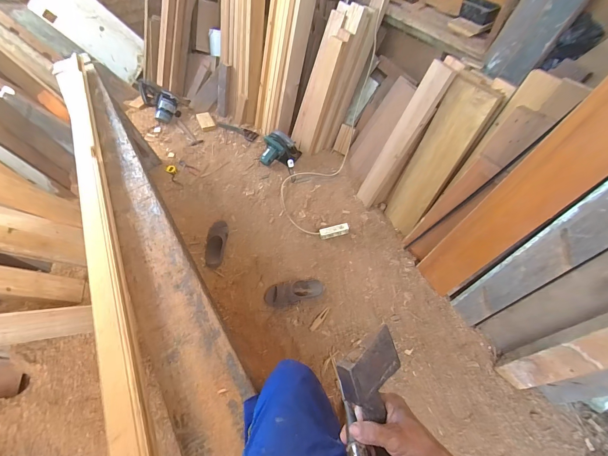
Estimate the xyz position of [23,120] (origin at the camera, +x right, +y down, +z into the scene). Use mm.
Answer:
(-1496, -575, 1529)

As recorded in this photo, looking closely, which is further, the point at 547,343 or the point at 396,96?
the point at 396,96

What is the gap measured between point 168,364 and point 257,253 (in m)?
0.879

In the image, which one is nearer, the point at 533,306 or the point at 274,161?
the point at 533,306

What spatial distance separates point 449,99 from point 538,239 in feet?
2.018

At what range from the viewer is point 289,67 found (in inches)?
64.54

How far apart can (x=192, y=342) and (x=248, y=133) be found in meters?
1.650

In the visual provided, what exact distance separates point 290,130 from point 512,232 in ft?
4.610

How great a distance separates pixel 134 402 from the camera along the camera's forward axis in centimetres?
55.6

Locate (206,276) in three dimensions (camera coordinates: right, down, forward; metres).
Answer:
(-0.485, 0.240, 1.425)

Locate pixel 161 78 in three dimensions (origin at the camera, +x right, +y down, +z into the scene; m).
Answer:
(-1.064, -1.119, 2.143)

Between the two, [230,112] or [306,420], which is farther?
[230,112]

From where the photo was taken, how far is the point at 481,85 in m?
1.079

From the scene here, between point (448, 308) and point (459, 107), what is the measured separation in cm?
88.3

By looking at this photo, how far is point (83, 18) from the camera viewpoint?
1.935 m

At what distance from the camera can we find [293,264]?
4.925 ft

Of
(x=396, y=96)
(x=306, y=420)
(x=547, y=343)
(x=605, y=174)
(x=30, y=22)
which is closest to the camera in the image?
(x=306, y=420)

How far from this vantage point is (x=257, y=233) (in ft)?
5.234

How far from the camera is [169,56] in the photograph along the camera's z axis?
203.4 cm

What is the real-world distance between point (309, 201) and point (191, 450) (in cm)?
123.6

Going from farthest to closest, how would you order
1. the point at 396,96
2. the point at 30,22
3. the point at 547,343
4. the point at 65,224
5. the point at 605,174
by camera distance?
the point at 30,22, the point at 396,96, the point at 65,224, the point at 547,343, the point at 605,174

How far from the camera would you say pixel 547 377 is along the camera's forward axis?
1.087 metres

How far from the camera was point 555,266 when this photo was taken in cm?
91.1
